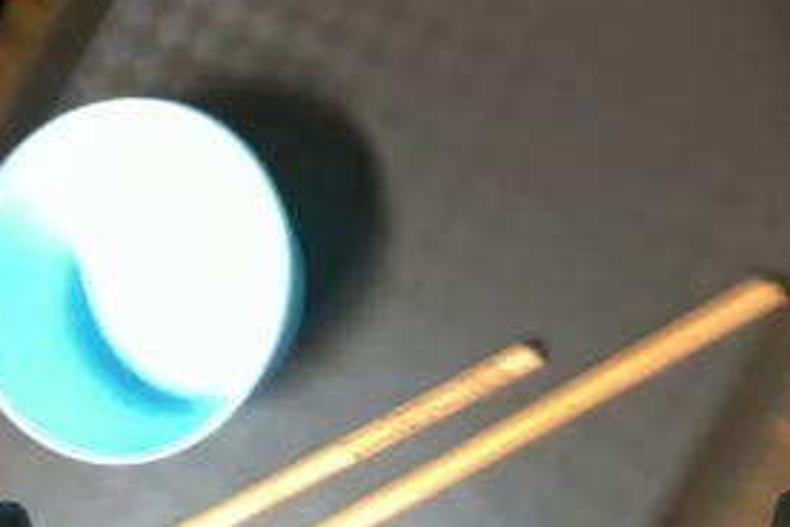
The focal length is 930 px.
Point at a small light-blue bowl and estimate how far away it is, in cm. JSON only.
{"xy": [127, 262], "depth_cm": 35.5}
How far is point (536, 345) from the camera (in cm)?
31.6
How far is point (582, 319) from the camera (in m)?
0.313
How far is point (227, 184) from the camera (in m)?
0.338
